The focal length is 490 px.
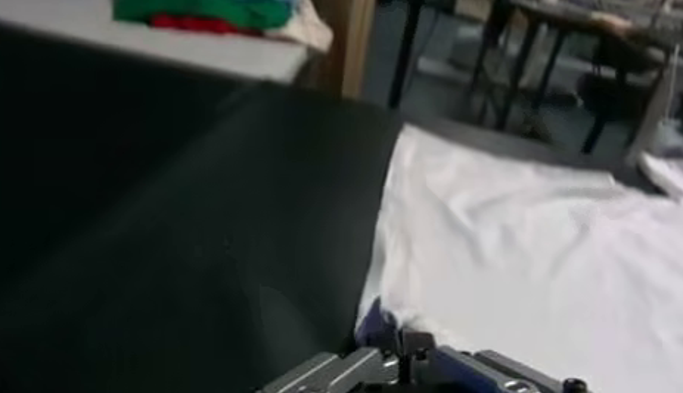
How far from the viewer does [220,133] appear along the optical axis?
0.536 m

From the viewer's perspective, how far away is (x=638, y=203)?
55.6 cm

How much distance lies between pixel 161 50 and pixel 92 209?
16.02 inches

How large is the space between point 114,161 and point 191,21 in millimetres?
440

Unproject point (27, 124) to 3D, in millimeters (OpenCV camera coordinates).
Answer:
(-299, -67, 489)

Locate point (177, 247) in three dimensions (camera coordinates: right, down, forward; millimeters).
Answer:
(-120, 38, 367)

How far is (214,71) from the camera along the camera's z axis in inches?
27.44

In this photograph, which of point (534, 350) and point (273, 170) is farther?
point (273, 170)

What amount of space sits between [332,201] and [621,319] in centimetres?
26.9

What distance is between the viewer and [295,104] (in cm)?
63.6

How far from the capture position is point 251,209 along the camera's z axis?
42.5cm

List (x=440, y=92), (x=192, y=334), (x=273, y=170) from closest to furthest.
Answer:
(x=192, y=334) < (x=273, y=170) < (x=440, y=92)

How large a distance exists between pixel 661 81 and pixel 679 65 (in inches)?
2.57

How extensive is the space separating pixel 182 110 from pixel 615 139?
3279 millimetres

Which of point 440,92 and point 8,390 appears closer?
point 8,390

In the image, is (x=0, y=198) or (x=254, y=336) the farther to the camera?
(x=0, y=198)

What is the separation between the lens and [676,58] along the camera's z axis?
56.37 inches

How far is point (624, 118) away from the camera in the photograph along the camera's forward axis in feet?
11.574

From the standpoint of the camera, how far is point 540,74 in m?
3.623

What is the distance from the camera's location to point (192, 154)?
48.9cm

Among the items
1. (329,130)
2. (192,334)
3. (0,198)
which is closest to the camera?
(192,334)

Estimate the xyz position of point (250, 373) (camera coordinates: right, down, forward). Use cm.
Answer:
(-5.3, 10.3, 28.3)

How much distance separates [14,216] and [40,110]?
0.188 metres
